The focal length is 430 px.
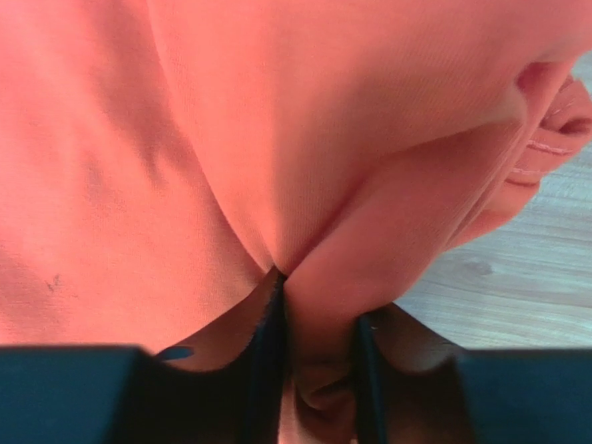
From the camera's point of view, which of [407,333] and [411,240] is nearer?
[407,333]

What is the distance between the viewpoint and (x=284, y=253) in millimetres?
122

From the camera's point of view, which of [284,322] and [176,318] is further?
[176,318]

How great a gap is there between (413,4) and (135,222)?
10.3 cm

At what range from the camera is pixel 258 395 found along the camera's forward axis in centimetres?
8.1

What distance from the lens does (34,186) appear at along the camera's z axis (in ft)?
0.46

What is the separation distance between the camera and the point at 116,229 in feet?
0.47

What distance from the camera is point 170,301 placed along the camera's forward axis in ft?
0.49

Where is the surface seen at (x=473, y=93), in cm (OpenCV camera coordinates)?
(4.2, -3.1, 10.0)

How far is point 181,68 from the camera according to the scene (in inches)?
4.73

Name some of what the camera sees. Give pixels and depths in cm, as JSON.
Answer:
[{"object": "orange t-shirt", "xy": [200, 131], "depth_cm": 12.7}]

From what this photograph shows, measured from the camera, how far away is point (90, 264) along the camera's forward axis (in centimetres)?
14.9

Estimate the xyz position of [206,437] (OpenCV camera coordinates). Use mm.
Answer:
(-12, 28, 57)

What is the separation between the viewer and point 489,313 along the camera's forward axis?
0.15 m

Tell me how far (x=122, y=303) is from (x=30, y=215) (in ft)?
0.14

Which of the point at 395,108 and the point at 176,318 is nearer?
the point at 395,108

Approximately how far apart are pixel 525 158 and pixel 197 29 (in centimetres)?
9.6

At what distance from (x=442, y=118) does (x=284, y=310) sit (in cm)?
6.5
